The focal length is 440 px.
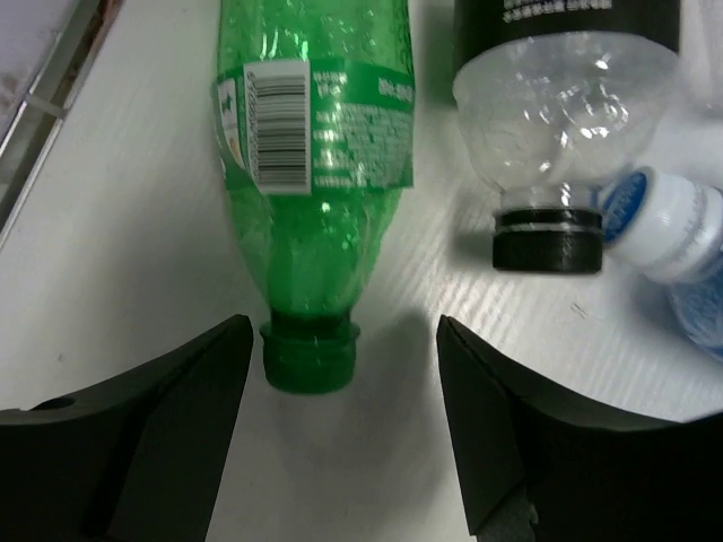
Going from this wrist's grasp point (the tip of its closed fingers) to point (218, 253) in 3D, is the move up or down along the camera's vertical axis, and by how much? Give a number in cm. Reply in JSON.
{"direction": "up", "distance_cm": 2.5}

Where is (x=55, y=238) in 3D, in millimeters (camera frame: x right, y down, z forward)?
(-111, -14, 158)

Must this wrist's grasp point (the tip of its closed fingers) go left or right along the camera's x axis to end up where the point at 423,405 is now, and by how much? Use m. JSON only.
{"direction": "right", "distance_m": 0.029}

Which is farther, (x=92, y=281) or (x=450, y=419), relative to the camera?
(x=92, y=281)

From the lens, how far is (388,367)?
6.42 inches

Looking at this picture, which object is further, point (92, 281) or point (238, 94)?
point (92, 281)

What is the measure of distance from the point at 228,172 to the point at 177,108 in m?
0.052

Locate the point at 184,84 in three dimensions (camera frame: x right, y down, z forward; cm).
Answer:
(-6.5, -7.1, 16.1)

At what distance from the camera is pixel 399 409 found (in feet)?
0.535

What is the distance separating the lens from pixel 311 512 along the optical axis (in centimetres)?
16.1

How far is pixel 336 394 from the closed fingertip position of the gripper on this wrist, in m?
0.029

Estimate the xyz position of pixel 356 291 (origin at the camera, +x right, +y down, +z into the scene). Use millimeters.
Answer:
(-2, 4, 140)

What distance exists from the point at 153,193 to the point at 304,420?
9.9 cm

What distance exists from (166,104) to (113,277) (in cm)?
6.6

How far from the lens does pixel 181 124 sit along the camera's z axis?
0.161m

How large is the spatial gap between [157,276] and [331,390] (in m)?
0.077

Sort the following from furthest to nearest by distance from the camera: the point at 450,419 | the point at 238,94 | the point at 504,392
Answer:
the point at 450,419, the point at 238,94, the point at 504,392

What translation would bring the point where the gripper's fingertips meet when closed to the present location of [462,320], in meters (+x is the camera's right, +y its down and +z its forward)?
(0.044, -0.001, 0.015)

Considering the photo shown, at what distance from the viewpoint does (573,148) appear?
0.396 ft

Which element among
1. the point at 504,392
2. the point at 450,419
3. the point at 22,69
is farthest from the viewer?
the point at 22,69

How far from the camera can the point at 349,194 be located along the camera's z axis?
110mm

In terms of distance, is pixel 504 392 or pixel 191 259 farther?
pixel 191 259

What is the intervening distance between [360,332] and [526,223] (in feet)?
0.229

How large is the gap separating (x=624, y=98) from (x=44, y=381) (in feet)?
0.677

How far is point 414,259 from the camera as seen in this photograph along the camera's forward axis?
0.538 ft

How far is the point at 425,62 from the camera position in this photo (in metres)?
0.165

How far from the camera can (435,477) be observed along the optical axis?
163 millimetres
